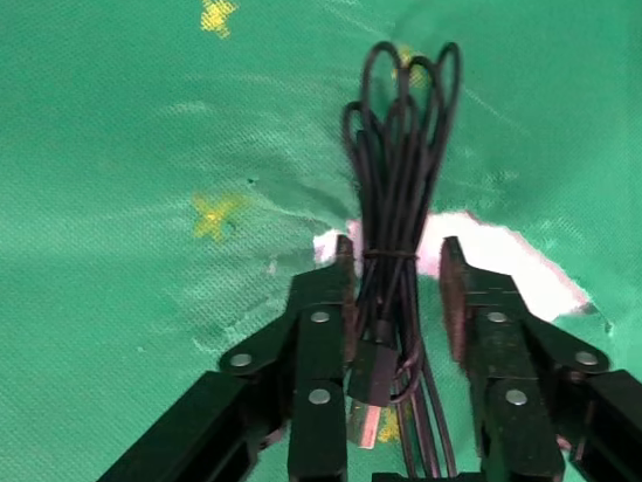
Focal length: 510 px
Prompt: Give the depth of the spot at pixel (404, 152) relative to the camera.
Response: 17.2 centimeters

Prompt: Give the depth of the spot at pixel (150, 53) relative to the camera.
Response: 17.8 centimeters

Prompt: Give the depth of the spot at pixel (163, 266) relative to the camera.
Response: 17.6 centimeters

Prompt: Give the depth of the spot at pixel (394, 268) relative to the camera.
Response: 16.1 centimeters

